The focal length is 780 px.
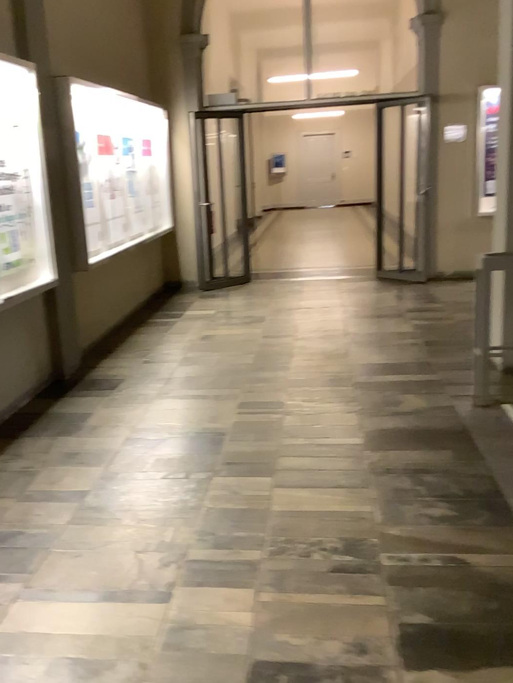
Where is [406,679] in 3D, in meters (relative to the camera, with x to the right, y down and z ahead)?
(0.44, 0.99, 2.31)

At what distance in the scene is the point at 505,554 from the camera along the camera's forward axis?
9.95ft

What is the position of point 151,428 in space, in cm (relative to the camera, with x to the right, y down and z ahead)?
(-62, 51, 458)

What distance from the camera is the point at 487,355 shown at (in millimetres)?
5033

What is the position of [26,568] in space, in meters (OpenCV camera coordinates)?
(-0.89, 0.88, 2.99)

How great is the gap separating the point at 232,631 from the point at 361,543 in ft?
2.55

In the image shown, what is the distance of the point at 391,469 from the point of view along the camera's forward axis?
3.88 metres

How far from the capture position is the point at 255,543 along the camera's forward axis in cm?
316

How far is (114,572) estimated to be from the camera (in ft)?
9.67

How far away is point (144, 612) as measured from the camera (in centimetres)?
267

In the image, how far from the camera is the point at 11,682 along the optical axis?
2311 millimetres

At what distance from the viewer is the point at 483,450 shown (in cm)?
408

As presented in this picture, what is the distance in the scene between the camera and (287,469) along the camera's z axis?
391 cm
